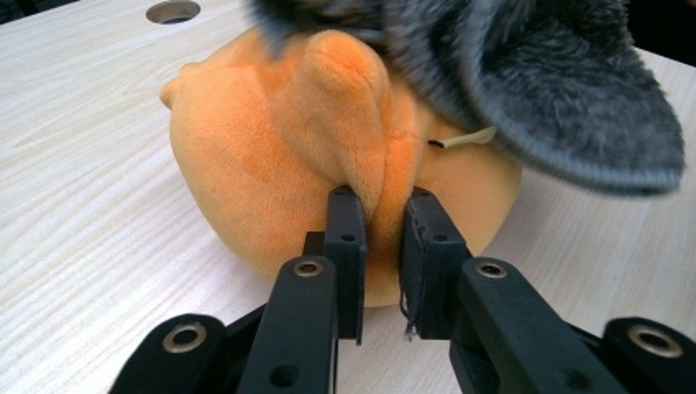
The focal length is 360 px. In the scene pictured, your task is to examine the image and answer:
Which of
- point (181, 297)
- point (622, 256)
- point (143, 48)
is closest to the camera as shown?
point (181, 297)

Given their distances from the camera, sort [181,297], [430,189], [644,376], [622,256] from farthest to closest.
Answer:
[622,256] → [181,297] → [430,189] → [644,376]

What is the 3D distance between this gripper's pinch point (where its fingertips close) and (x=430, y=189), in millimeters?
20

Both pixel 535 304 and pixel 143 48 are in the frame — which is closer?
pixel 535 304

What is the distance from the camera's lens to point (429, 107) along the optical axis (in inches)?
3.95

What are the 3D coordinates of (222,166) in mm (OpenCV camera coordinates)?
(-38, -9, 110)

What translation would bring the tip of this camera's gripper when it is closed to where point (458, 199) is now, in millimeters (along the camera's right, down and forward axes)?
(28, -6, 11)

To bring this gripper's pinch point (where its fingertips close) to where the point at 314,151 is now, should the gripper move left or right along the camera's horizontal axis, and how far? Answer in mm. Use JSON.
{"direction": "left", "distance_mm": 20}

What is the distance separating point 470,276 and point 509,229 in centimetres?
14.8

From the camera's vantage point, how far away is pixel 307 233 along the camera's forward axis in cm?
9.4

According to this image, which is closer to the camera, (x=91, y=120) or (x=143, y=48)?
(x=91, y=120)

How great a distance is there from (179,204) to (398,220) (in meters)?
0.149

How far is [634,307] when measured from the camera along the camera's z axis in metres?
0.174

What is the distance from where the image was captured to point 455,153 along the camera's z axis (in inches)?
4.46

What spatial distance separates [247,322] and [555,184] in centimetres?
21.8

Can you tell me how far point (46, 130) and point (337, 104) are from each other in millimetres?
244

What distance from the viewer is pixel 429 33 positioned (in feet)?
0.298

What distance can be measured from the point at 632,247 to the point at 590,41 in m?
0.130

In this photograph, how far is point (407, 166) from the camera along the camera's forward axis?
0.097 m

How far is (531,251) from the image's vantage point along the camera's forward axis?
19.1 centimetres

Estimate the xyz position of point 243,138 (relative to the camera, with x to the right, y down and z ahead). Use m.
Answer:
(-0.031, -0.017, 0.107)

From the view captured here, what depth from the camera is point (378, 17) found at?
10.4cm

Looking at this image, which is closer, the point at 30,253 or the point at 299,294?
the point at 299,294

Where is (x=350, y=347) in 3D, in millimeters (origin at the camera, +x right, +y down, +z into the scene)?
(2, 67, 157)

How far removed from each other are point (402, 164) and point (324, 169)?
2.2 cm

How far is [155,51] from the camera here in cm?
29.6

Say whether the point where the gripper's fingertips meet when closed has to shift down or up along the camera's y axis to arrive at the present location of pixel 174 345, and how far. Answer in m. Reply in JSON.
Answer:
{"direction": "down", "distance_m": 0.017}
